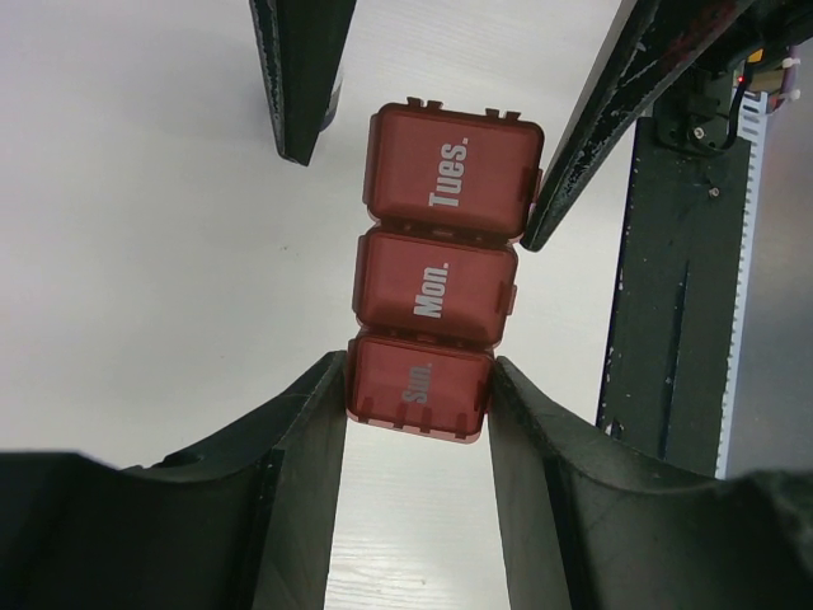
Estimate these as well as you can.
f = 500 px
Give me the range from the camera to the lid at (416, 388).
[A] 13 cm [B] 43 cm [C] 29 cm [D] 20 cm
[A]

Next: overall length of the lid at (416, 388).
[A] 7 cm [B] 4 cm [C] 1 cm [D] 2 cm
[B]

